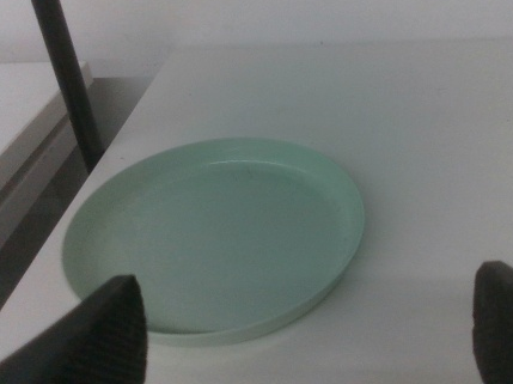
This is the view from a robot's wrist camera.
Measured only along the gripper's pointing direction, how far away from the fingertips is the mint green bowl at pixel (x=226, y=218)?
23.1 cm
How far left/right must the TCP travel to sit in line with the mint green bowl at pixel (x=226, y=218)?
left 5.1 cm
